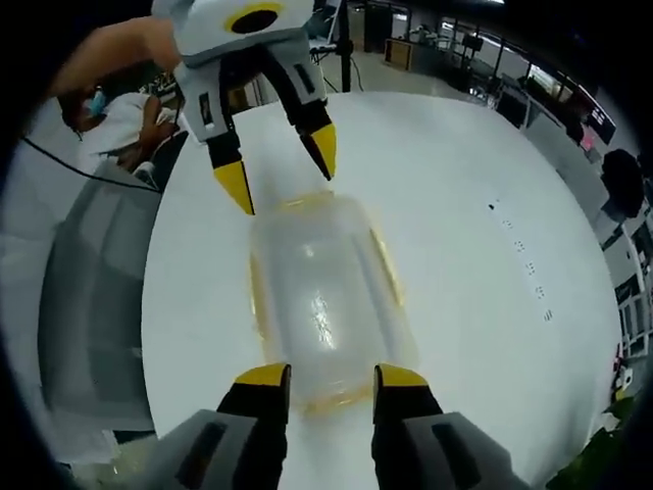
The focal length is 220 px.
the spot at (298, 249) further than 500 mm from cam
No.
From the camera, how far is the spot at (190, 145)? Give it in mm.
The depth is 414 mm.
I'd like to know which is nearer the camera: the spot at (270, 209) or the spot at (469, 319).
Closer: the spot at (469, 319)
How far back from the lens is the spot at (254, 137)? Give it in mm.
Roughly 388 mm from the viewpoint.
What's the distance between the spot at (254, 137) and the spot at (190, 145)? Give it in mm.
It comes to 205 mm.
Compare the depth of the spot at (289, 258) and the spot at (225, 172); which is closer to the camera?
The closer one is the spot at (225, 172).
how far away is the spot at (270, 209) from the spot at (225, 172)
Give it in mm.
My estimate is 160 mm.
